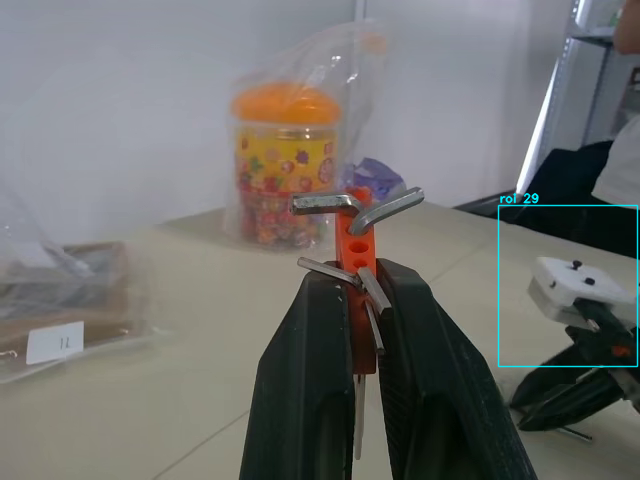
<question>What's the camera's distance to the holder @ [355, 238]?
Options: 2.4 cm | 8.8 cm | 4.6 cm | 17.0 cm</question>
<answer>8.8 cm</answer>
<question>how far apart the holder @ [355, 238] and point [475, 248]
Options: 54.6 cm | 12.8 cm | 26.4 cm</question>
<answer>54.6 cm</answer>
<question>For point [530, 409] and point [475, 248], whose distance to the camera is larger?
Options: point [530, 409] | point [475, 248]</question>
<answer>point [475, 248]</answer>
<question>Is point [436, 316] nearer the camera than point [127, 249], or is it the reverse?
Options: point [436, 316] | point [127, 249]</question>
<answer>point [436, 316]</answer>
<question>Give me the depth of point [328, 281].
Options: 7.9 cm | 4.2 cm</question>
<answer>7.9 cm</answer>
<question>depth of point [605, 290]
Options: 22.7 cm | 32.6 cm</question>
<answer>22.7 cm</answer>
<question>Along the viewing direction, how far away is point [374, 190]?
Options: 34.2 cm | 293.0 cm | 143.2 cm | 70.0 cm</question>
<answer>70.0 cm</answer>
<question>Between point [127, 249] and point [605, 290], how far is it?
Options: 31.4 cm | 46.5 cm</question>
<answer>46.5 cm</answer>
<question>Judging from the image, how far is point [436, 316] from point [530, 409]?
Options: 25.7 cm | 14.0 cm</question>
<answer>25.7 cm</answer>
